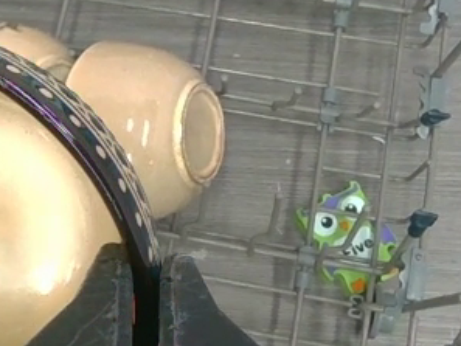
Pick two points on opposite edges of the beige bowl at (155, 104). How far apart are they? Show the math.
Actual size ≈ 9.8 cm
Edge pixels: (110, 43), (204, 185)
Size in the image = √((204 − 110)² + (185 − 43)²) = 170 px
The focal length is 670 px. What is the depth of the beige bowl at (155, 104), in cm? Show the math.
Distance = focal length × actual size / size in the image = 670 × 9.8 / 170 = 38.6 cm
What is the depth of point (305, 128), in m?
0.494
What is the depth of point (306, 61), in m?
0.507
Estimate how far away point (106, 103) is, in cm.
37.0
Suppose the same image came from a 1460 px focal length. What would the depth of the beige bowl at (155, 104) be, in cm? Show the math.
Distance = focal length × actual size / size in the image = 1460 × 9.8 / 170 = 84.2 cm
